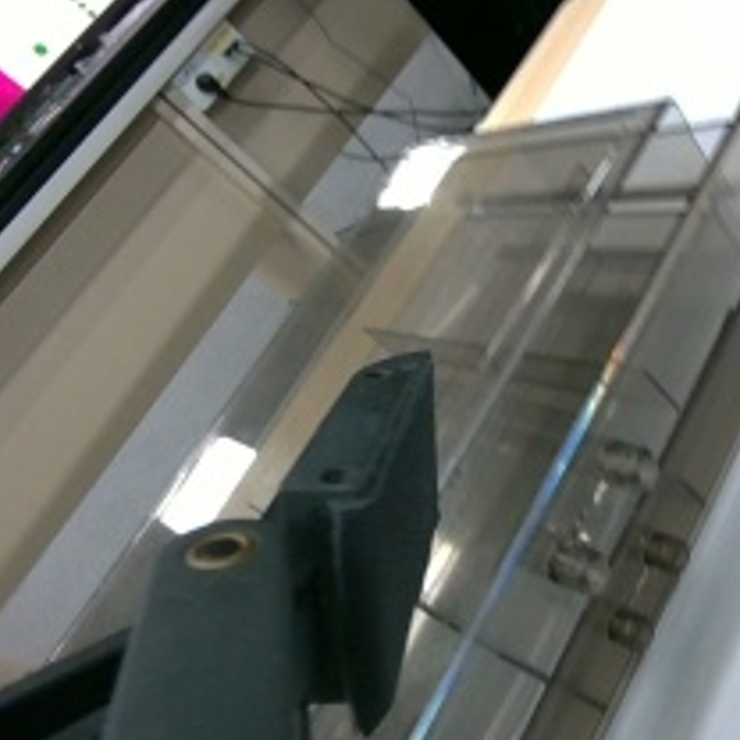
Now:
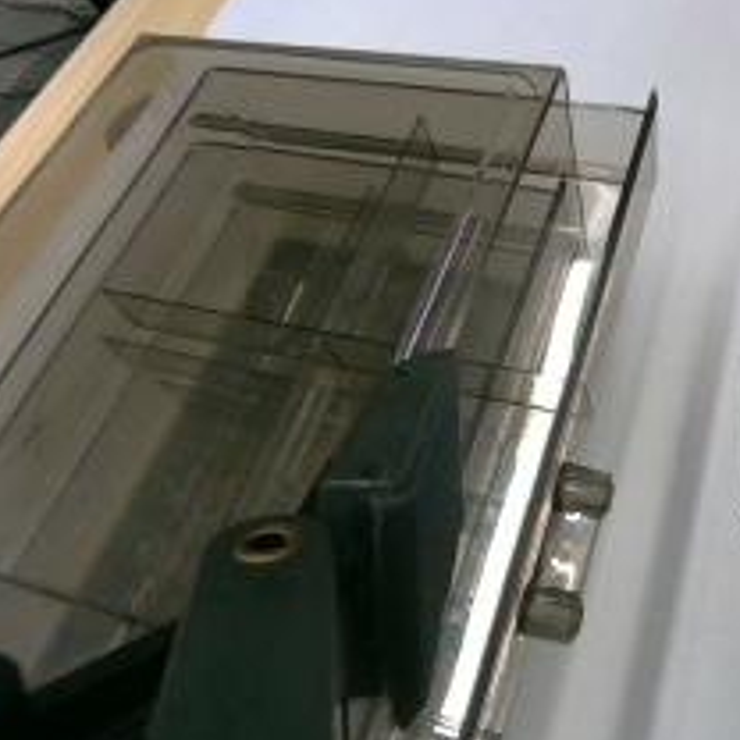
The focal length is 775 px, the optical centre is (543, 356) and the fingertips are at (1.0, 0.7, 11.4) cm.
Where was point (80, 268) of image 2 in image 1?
[352, 315]
